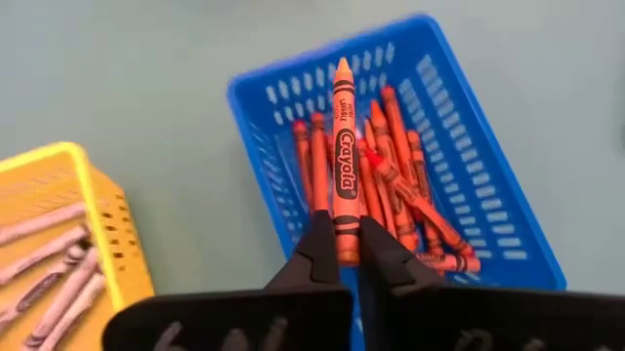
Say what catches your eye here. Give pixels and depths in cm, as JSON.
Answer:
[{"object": "orange-red crayon", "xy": [345, 136], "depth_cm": 10.7}, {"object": "blue tray", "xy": [469, 194], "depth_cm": 16.6}]

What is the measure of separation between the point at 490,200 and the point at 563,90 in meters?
0.12

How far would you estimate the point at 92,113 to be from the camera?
208mm

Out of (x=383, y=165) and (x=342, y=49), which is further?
(x=383, y=165)

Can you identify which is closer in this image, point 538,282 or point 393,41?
point 538,282

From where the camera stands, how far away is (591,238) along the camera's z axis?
0.19 metres

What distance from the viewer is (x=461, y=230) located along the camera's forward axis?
182 mm

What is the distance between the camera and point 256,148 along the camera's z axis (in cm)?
15.2

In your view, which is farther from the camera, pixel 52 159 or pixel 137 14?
pixel 137 14

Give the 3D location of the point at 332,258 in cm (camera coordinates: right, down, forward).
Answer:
(0.4, 1.9, 7.3)

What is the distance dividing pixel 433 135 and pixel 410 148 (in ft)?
0.05

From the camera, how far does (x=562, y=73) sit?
21.5 centimetres

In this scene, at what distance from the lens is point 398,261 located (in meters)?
0.07

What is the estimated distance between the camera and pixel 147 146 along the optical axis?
0.20 metres

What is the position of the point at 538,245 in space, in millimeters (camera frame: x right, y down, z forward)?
(95, 29, 134)

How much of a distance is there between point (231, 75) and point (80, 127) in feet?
0.34

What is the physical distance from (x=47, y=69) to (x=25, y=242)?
115 millimetres

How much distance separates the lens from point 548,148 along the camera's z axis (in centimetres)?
20.4
